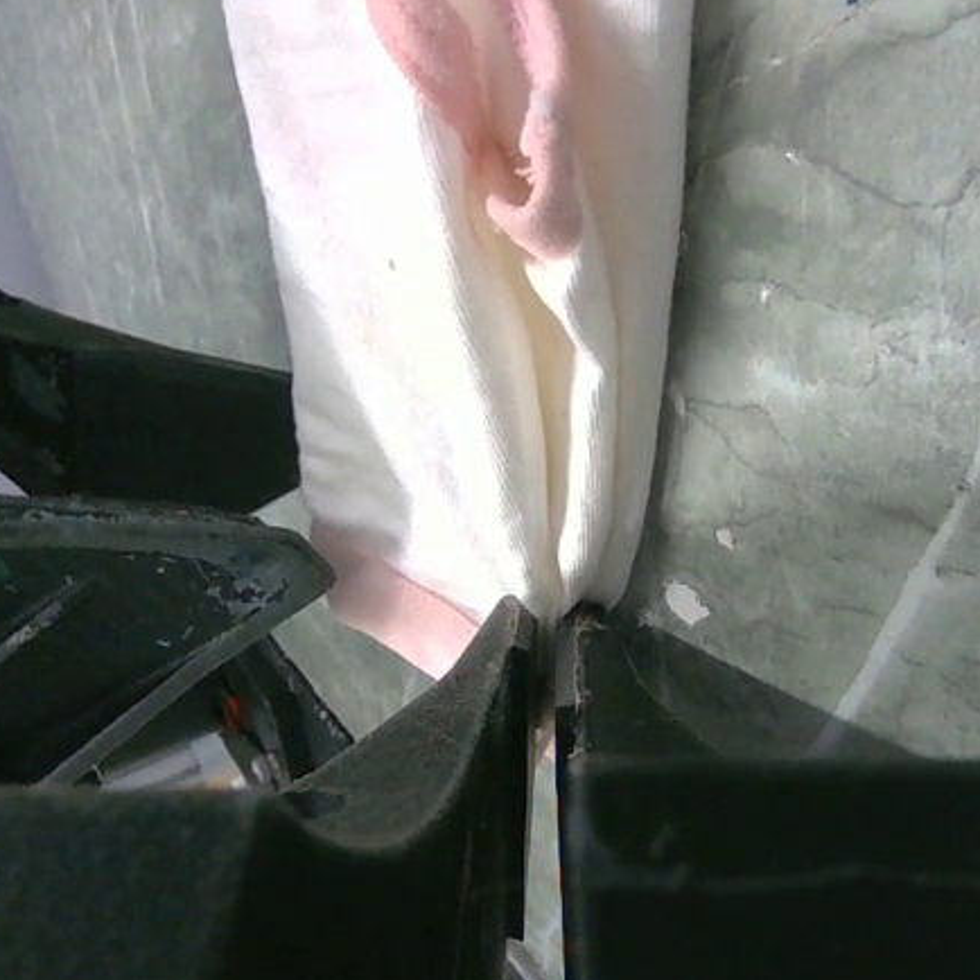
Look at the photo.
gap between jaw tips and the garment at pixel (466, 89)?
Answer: 7.8 cm, roughly.
